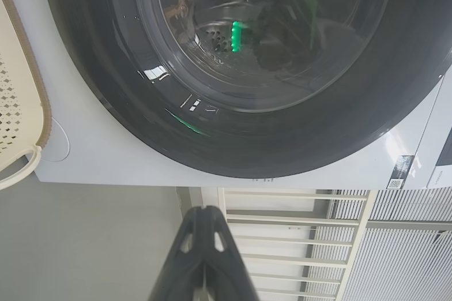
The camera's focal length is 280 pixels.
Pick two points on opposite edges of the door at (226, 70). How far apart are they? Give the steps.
True size ≈ 41.8 cm
Endpoints: (78, 70), (443, 70)
Size in the image = 443 − 78 = 365 px
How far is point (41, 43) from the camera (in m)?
0.380
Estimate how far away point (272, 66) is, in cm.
38.1
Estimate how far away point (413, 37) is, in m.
0.290
